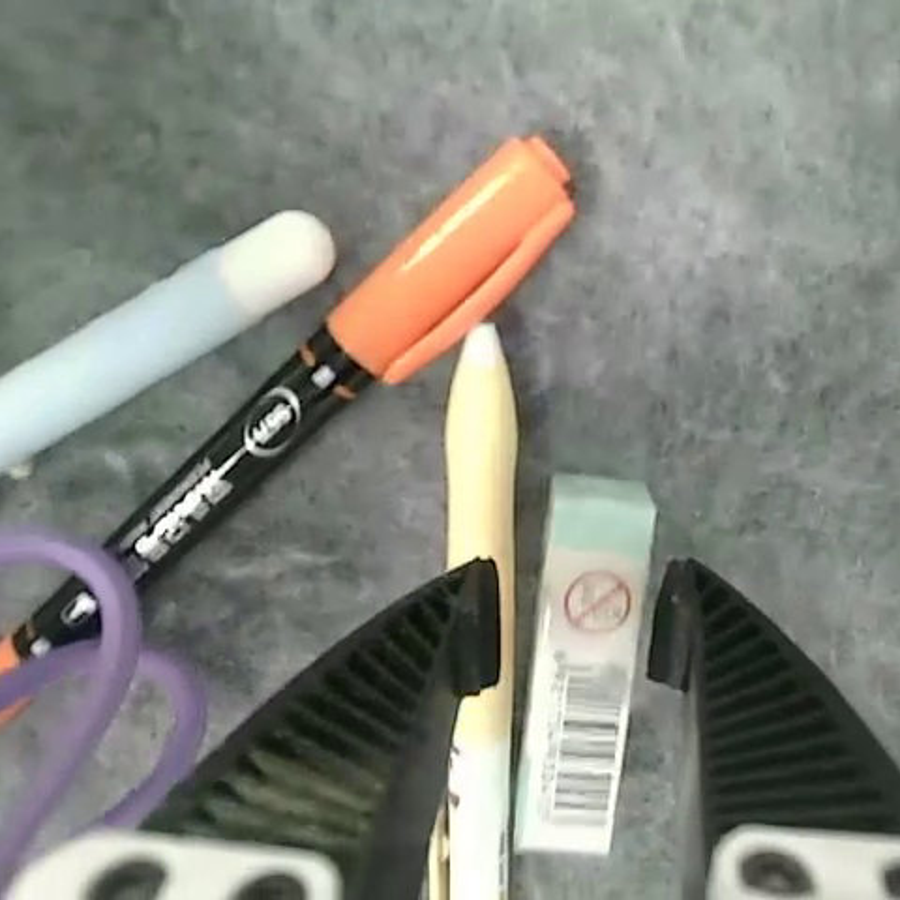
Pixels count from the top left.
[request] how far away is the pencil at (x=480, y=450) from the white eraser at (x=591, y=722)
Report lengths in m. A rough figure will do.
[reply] approximately 0.05 m
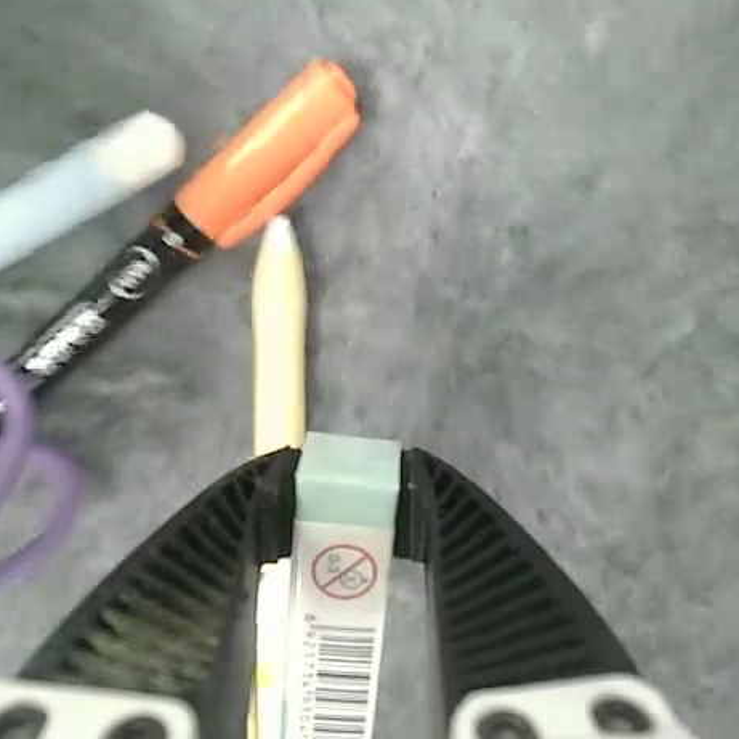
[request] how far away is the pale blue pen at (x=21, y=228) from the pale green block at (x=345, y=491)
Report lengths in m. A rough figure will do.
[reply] approximately 0.08 m
